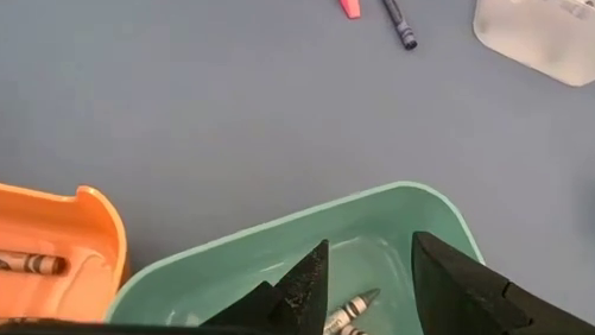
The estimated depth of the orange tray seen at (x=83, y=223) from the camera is 180 mm.
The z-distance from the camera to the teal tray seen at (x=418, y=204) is 180 mm.
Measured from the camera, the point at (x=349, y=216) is 184 mm away.
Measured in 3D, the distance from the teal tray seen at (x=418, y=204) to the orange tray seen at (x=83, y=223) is 155 mm.
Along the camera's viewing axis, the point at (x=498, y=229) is 244 mm out.
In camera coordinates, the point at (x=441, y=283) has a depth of 79 mm.
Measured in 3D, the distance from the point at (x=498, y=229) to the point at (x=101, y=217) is 229 mm.
